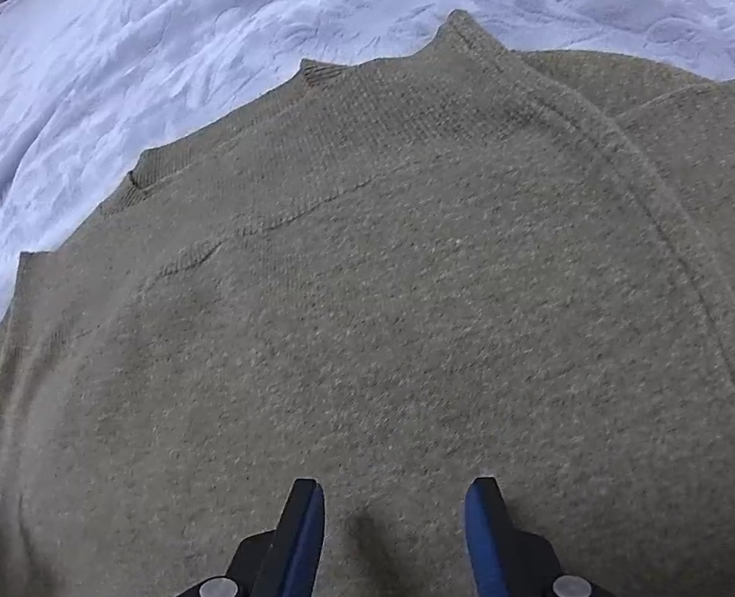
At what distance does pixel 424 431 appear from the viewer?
0.14m

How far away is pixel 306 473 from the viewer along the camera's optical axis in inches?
5.73

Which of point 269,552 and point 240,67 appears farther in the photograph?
point 240,67

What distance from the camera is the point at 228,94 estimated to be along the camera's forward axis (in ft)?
0.84

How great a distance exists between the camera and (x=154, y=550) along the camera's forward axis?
15.7 cm

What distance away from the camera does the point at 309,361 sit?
6.41 inches

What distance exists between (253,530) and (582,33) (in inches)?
8.85

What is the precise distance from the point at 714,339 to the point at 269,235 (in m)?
0.16

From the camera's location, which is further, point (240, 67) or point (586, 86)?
point (240, 67)

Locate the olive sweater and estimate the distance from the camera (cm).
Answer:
[405,341], 15.1 cm

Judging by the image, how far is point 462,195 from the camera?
0.17 meters

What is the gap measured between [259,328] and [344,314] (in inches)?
1.33

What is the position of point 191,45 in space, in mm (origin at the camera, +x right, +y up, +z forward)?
(-126, 184, 318)

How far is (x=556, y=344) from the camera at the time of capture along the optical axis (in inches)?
5.18

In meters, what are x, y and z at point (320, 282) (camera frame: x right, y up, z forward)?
(-0.016, 0.006, 0.175)

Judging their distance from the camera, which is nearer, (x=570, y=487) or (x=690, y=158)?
(x=570, y=487)

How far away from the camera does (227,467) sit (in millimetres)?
158

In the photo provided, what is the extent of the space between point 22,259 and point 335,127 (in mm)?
248
